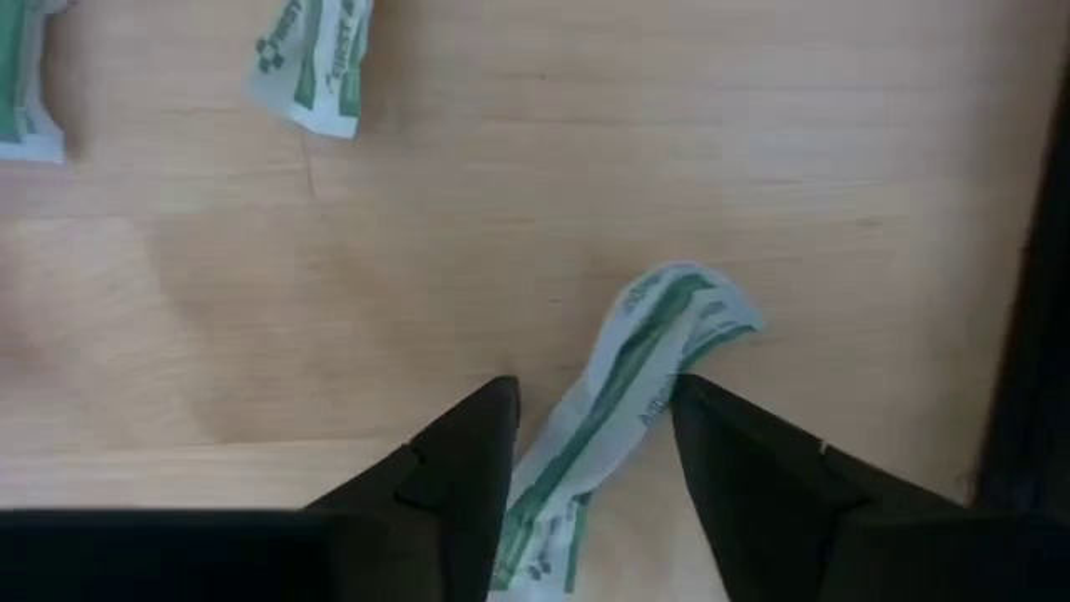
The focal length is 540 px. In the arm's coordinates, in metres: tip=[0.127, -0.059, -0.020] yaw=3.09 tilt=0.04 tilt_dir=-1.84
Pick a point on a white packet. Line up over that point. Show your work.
White packet: pixel (30, 134)
Spot straight below the gripper: (592, 393)
Error right in the picture ≈ -0.094 m
Error up in the picture ≈ 0.050 m
Picture right, in the arm's axes = (cos(yaw), sin(yaw)) = (cos(3.09), sin(3.09)) = (-0.999, 0.052)
Picture up, in the arm's axes = (-sin(yaw), cos(yaw)) = (-0.052, -0.999)
Move = error right × picture right + error up × picture up = -0.094 × (-0.999, 0.052) + 0.050 × (-0.052, -0.999) = (0.091, -0.055) m
Target = tip + move = (0.127, -0.059) + (0.091, -0.055) = (0.218, -0.114) m
Length of the move = √(0.091² + (-0.055)²) = 0.106 m
Lined up to begin with (within 0.02 m)? 0.106 ≥ 0.02, so no
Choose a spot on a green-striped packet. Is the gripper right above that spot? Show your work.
Green-striped packet: pixel (681, 311)
Spot straight below the gripper: (592, 393)
Error right in the picture ≈ 0.017 m
Error up in the picture ≈ 0.015 m
Picture right, in the arm's axes = (cos(yaw), sin(yaw)) = (cos(3.09), sin(3.09)) = (-0.999, 0.052)
Picture up, in the arm's axes = (-sin(yaw), cos(yaw)) = (-0.052, -0.999)
Move = error right × picture right + error up × picture up = 0.017 × (-0.999, 0.052) + 0.015 × (-0.052, -0.999) = (-0.018, -0.014) m
Target = tip + move = (0.127, -0.059) + (-0.018, -0.014) = (0.109, -0.073) m
Length of the move = √((-0.018)² + (-0.014)²) = 0.023 m
Lined up (within 0.02 m)? 0.023 ≥ 0.02, so no
